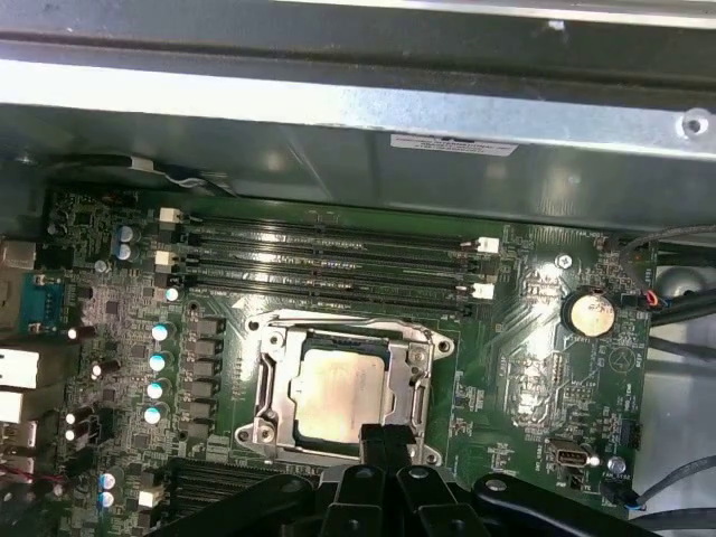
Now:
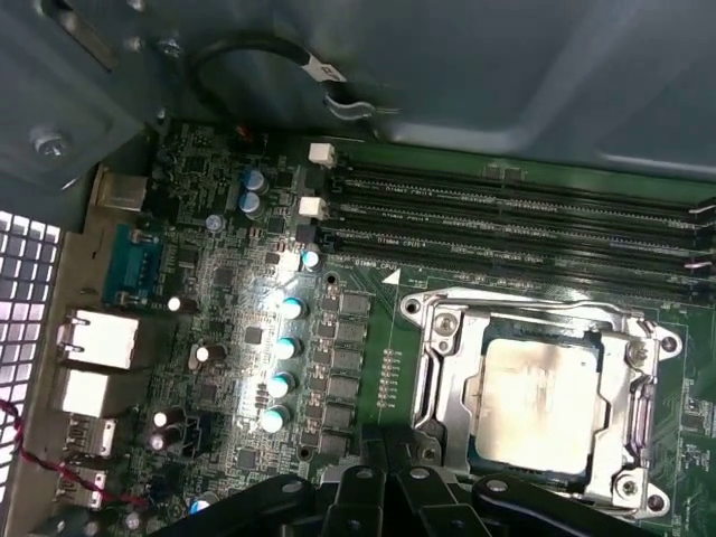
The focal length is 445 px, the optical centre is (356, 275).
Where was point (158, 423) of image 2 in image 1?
[69, 421]
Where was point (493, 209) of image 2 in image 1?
[310, 249]
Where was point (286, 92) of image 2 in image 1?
[132, 174]
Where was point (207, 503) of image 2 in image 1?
[111, 475]
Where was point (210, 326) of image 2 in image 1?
[106, 345]
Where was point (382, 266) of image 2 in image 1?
[230, 295]
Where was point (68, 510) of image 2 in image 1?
[12, 485]
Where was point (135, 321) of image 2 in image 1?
[37, 354]
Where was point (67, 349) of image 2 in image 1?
out of view
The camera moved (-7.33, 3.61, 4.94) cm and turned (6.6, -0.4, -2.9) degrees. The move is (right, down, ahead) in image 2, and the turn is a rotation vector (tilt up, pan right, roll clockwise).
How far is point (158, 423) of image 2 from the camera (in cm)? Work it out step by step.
Same point in image 1: (69, 421)
Lens distortion: small
Without the rotation = (69, 421) rotated by (-6.6, 0.4, 2.9) degrees = (52, 464)
Disparity in x = 52 − 158 = -106 px
Pixels from centre = 52 − 356 = -304 px
Depth = (focal length × move right − pixels from centre × move ahead) ÷ disparity = (445 × (-7.33) − (-304) × 4.94) ÷ (-106) = (-3261.85 − (-1501.76)) ÷ (-106) = -1760.09 ÷ (-106) = 16.6 cm
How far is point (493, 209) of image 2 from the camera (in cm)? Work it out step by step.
Same point in image 1: (310, 249)
Lens distortion: small
Without the rotation = (310, 249) rotated by (-6.6, 0.4, 2.9) degrees = (313, 298)
Disparity in x = 313 − 493 = -180 px
Pixels from centre = 313 − 356 = -43 px
Depth = (focal length × move right − pixels from centre × move ahead) ÷ disparity = (445 × (-7.33) − (-43) × 4.94) ÷ (-180) = (-3261.85 − (-212.42)) ÷ (-180) = -3049.43 ÷ (-180) = 16.9 cm
